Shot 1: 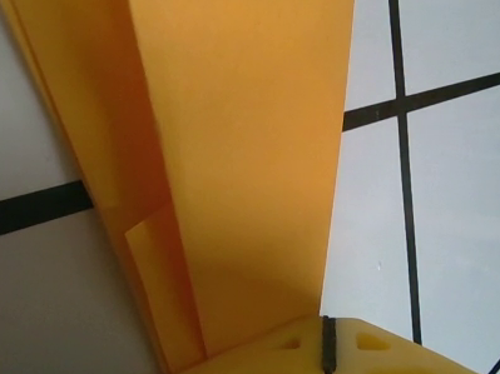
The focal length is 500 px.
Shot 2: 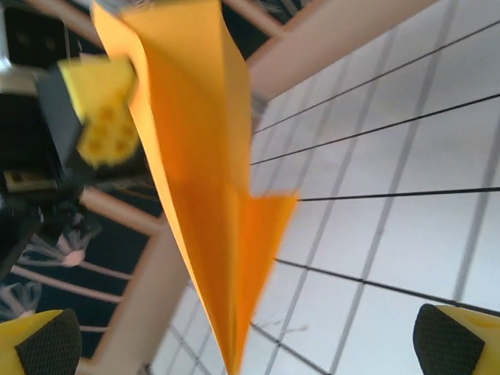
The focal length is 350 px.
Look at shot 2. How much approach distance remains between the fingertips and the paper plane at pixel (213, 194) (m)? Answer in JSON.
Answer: {"estimate_m": 0.100}
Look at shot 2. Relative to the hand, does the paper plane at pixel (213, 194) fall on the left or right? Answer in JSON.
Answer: {"estimate": "left"}
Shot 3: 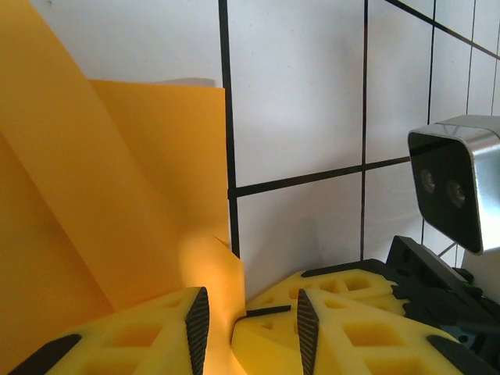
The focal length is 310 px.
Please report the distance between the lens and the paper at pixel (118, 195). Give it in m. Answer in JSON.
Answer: {"estimate_m": 0.091}
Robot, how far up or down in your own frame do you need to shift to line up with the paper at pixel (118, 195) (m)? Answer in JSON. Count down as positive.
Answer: {"down_m": -0.030}
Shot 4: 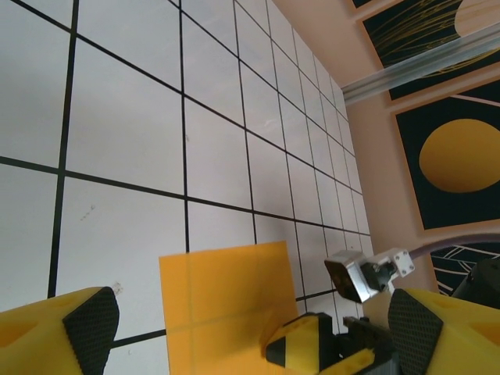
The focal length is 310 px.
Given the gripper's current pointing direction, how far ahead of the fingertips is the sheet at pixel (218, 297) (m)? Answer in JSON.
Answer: {"estimate_m": 0.127}
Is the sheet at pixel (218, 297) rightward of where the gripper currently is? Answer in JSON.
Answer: {"estimate": false}
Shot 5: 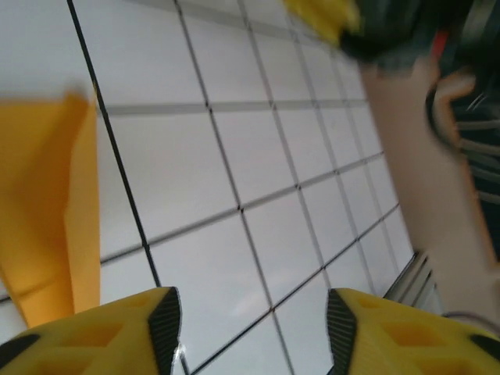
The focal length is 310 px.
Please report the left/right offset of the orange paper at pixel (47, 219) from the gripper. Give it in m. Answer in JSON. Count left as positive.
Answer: {"left_m": 0.120}
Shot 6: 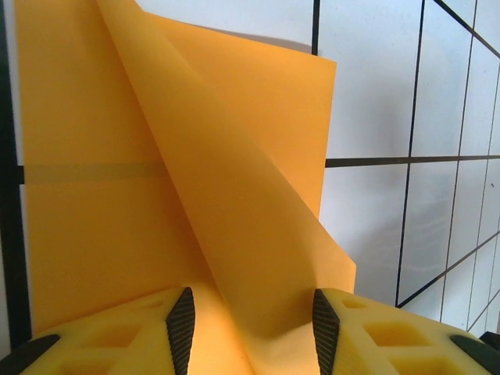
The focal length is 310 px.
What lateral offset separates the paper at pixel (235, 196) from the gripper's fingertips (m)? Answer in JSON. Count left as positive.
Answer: {"left_m": 0.005}
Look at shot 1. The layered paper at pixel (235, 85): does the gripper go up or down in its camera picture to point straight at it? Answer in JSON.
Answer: {"estimate": "up"}
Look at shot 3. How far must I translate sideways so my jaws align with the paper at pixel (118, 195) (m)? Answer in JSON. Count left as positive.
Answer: {"left_m": 0.040}
